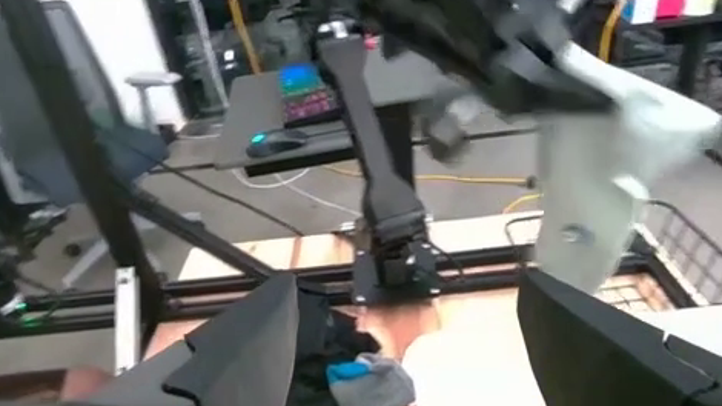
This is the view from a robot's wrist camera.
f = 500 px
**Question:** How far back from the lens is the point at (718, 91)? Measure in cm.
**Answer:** 297cm

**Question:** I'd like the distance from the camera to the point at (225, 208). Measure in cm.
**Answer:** 271cm

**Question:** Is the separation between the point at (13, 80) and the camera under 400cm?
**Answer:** yes

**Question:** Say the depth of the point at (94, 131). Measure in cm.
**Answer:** 59cm

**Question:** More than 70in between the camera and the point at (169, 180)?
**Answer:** yes

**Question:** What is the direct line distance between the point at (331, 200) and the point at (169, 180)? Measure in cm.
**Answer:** 112cm

